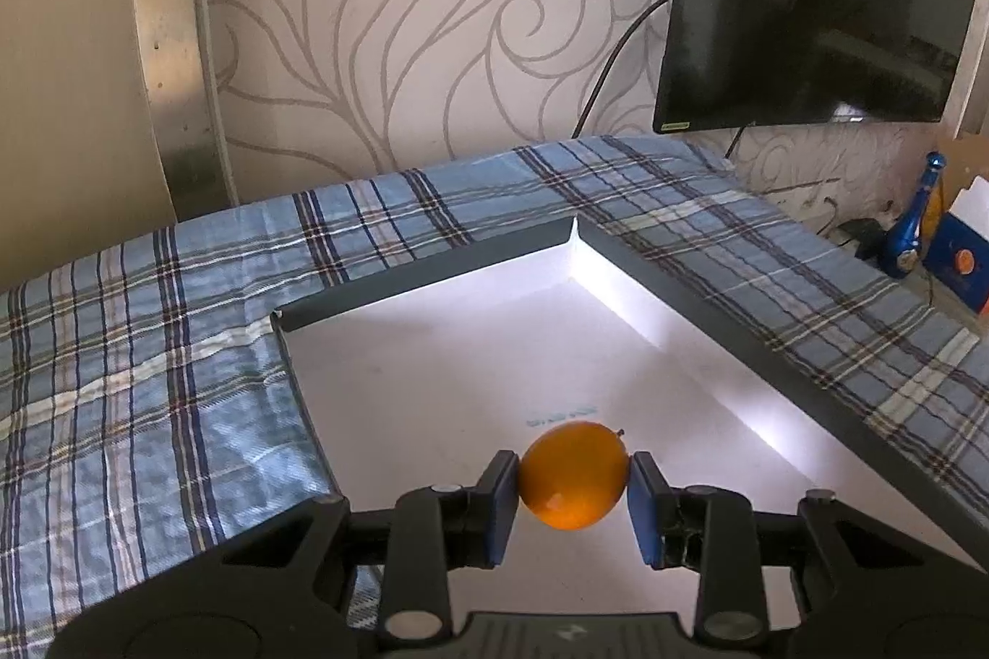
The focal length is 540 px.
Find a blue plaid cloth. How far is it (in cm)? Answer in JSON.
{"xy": [151, 431], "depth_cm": 20.7}
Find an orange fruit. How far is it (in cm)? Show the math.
Position in the image: (573, 473)
Edges: (534, 513), (615, 433)
Size in pixels = sqrt((615 - 534)^2 + (513 - 433)^2) = 114 px
Real size: about 3.1 cm
Distance = focal length * real size / size in pixels = 540 * 3.1 / 114 = 14.7 cm
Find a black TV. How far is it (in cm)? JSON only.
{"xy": [818, 3], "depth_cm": 58.3}
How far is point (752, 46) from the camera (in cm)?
57.6
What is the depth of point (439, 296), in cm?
27.2
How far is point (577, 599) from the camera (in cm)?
17.5
